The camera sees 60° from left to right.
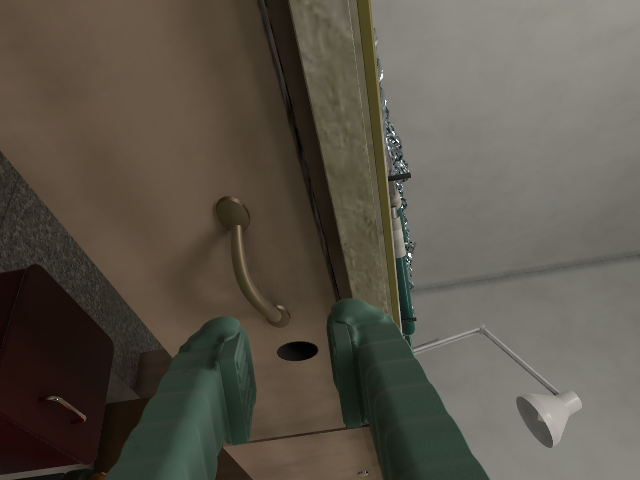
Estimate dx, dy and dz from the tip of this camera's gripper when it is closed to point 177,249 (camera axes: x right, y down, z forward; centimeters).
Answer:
(-5.9, -4.5, 4.6)

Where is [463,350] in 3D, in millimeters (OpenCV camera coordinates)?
(620, 478, 2380)

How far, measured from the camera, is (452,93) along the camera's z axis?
1735 mm

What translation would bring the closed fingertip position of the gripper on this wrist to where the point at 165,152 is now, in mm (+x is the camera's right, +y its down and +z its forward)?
(-51, -85, -3)

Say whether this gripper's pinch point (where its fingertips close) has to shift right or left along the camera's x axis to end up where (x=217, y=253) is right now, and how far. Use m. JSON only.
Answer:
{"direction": "left", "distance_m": 0.040}

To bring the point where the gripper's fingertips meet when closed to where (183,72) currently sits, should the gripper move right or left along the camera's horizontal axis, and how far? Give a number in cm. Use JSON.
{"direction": "left", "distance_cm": 3.7}

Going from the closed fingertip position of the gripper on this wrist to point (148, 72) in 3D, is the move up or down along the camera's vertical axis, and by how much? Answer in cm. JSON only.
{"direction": "up", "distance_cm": 10.9}

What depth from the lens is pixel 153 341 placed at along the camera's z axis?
185.6cm

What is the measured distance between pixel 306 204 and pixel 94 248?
0.348ft

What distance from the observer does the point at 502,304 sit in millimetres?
2485

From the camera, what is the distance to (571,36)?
161.2 centimetres

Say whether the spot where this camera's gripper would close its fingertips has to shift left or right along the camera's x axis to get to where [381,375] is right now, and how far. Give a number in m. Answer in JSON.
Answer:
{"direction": "right", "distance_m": 0.030}

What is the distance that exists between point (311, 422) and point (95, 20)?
14.72 inches

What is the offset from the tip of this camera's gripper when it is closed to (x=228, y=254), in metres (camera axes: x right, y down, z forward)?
(-0.035, -0.042, 0.052)

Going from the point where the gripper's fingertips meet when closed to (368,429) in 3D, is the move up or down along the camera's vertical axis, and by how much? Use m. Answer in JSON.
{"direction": "down", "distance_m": 0.120}

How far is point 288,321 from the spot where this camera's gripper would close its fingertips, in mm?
105

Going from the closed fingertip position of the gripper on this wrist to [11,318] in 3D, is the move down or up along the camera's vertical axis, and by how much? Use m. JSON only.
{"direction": "down", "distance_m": 0.047}

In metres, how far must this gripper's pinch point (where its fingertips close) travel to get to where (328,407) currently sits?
0.236

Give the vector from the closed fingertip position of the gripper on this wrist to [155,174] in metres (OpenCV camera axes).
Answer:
(-0.058, -0.077, 0.006)
